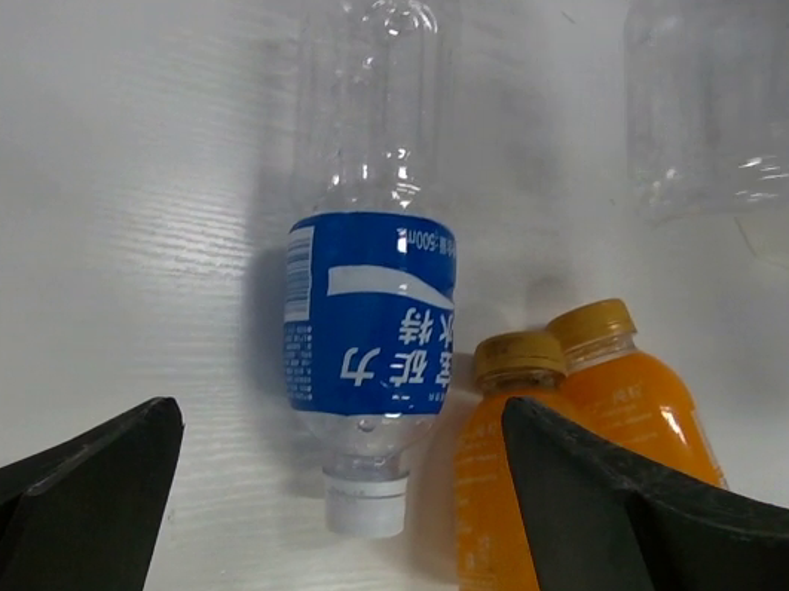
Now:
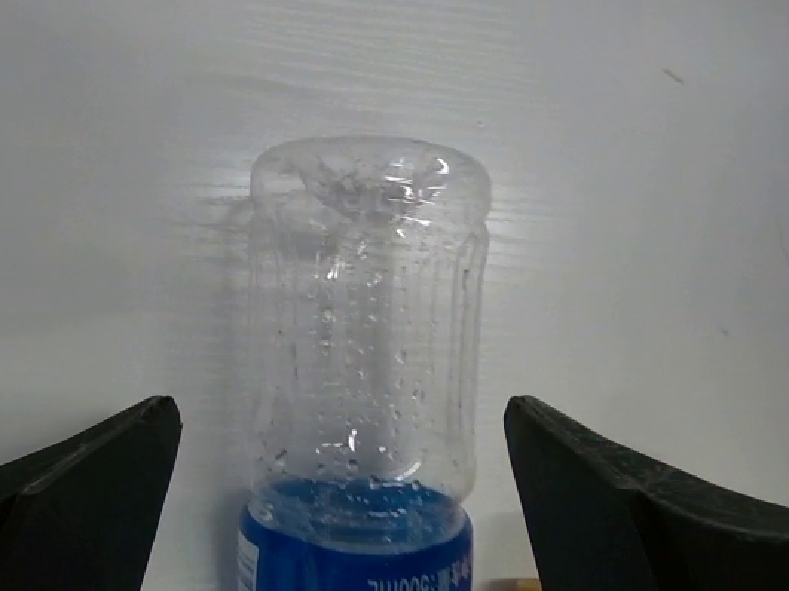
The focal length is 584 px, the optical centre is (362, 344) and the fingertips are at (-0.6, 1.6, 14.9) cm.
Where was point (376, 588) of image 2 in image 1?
[402, 234]
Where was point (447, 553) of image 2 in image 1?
[444, 230]
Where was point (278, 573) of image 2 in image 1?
[330, 237]
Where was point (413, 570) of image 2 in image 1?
[424, 229]
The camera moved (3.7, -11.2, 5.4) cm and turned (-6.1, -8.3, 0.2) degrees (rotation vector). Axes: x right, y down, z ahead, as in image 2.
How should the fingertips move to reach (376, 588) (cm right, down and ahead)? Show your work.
Match in image 1: (402, 234)
Lens distortion: small
Without the rotation = (402, 234) rotated by (6.1, 8.3, -0.2) degrees = (490, 165)
Shift in y = 165 - 588 = -423 px
Pixels from centre = 165 - 344 = -179 px
Depth = (focal length * move down - pixels from centre * move ahead) / shift = (584 * (-11.2) - (-179) * 5.4) / (-423) = (-6540.8 - (-966.6)) / (-423) = -5574.2 / (-423) = 13.2 cm
Right of the camera = (x - centre x) * depth / focal length = (376 - 362) * 13.2 / 584 = 0.3 cm
Down from the camera = (y - centre y) * depth / focal length = (588 - 344) * 13.2 / 584 = 5.5 cm
From the fingertips = (right, down, depth) - fingertips = (0.3, 5.5, 13.2) - (-0.6, 1.6, 14.9) = (0.9, 3.9, -1.7) cm
Would the fingertips close on that exact spot? maybe
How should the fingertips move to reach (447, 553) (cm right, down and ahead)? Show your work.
Match in image 1: (444, 230)
Lens distortion: small
Without the rotation = (444, 230) rotated by (6.1, 8.3, -0.2) degrees = (536, 158)
Shift in y = 158 - 553 = -395 px
Pixels from centre = 158 - 344 = -186 px
Depth = (focal length * move down - pixels from centre * move ahead) / shift = (584 * (-11.2) - (-186) * 5.4) / (-395) = (-6540.8 - (-1004.4)) / (-395) = -5536.4 / (-395) = 14.0 cm
Right of the camera = (x - centre x) * depth / focal length = (447 - 362) * 14.0 / 584 = 2.0 cm
Down from the camera = (y - centre y) * depth / focal length = (553 - 344) * 14.0 / 584 = 5.0 cm
From the fingertips = (right, down, depth) - fingertips = (2.0, 5.0, 14.0) - (-0.6, 1.6, 14.9) = (2.6, 3.4, -0.9) cm
Would the fingertips close on that exact spot? maybe
